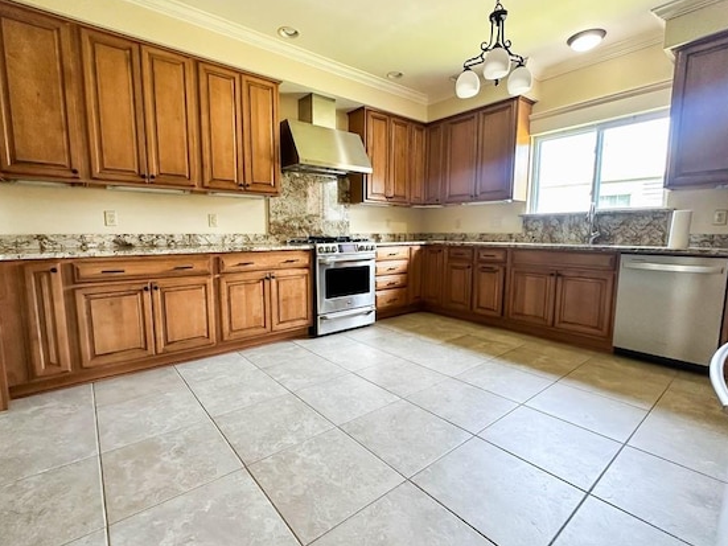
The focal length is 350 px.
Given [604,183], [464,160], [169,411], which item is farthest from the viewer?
[464,160]

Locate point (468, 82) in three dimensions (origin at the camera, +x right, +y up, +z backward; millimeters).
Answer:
(742, 1359, -2487)

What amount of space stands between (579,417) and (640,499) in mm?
611

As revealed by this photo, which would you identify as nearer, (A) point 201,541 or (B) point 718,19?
(A) point 201,541

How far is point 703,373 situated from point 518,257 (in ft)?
5.28

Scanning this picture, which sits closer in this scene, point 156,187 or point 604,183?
point 156,187

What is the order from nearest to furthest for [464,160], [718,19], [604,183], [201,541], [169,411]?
[201,541], [169,411], [718,19], [604,183], [464,160]

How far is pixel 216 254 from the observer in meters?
2.78

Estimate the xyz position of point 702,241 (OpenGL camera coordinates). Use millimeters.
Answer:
(2806, 265, -2937)

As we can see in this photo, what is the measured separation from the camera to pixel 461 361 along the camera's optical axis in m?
2.79

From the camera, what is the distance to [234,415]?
6.36ft

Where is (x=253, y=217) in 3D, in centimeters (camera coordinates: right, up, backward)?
(-114, 57, -353)

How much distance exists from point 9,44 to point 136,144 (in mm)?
825

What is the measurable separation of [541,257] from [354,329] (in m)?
2.00

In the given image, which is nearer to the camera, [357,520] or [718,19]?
[357,520]

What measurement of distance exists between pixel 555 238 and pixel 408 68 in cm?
245

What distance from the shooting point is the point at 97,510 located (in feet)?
4.18

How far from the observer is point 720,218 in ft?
9.29

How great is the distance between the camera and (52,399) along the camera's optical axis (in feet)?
6.95

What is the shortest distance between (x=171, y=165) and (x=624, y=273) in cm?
378

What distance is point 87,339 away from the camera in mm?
2305

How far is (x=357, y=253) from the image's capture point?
363cm

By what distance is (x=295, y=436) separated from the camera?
1742 millimetres
